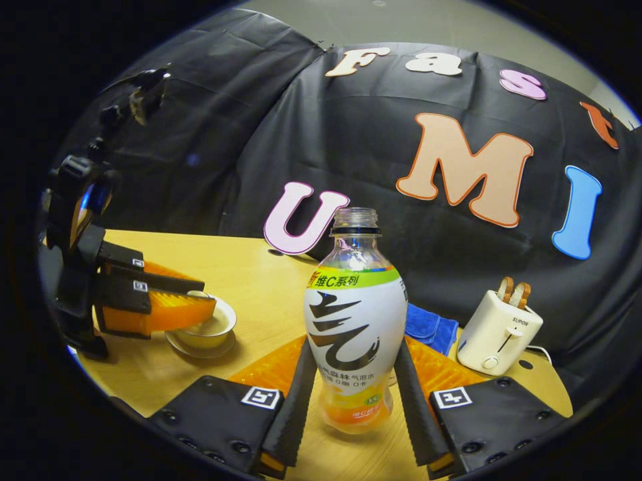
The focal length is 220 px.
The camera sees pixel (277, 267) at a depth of 65.3 cm.
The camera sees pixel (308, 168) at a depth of 86.0 cm.
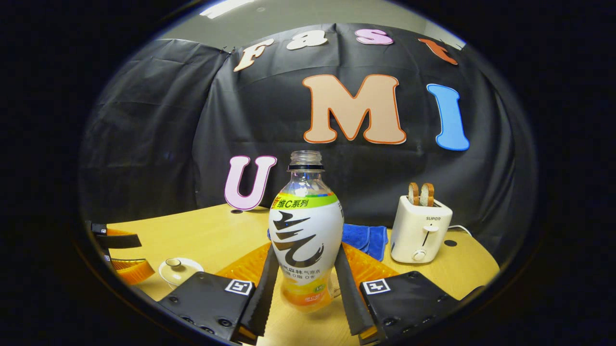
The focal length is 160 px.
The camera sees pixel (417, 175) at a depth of 43.9 cm.
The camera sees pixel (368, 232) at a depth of 42.3 cm.
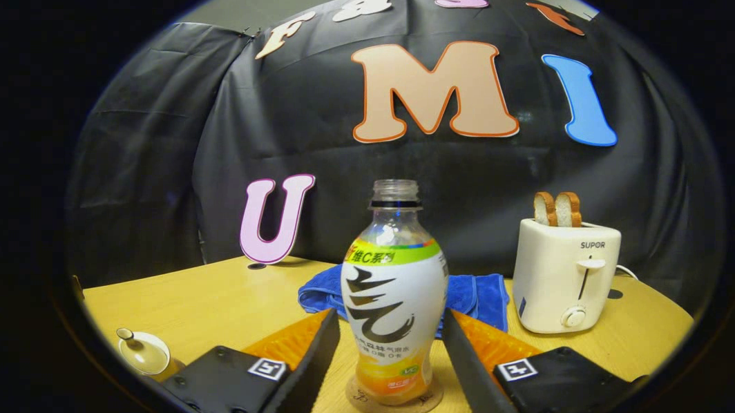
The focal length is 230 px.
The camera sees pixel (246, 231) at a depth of 68.8 cm.
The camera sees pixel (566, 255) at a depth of 16.4 cm.
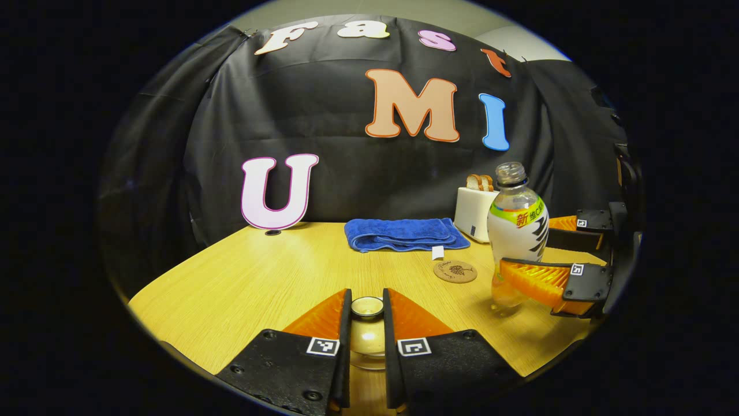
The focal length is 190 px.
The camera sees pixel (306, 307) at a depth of 21.1 cm.
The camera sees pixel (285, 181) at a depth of 62.6 cm.
